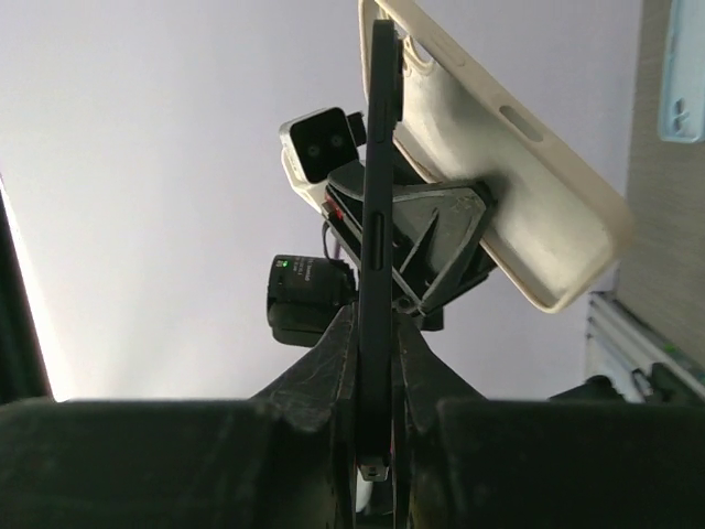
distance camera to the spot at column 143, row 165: 29.5 inches
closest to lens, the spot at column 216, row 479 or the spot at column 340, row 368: the spot at column 216, row 479
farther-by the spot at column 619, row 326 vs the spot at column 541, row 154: 19.7 inches
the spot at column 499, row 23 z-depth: 25.5 inches
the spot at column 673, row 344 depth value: 20.4 inches
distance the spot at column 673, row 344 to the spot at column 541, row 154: 19.5 inches
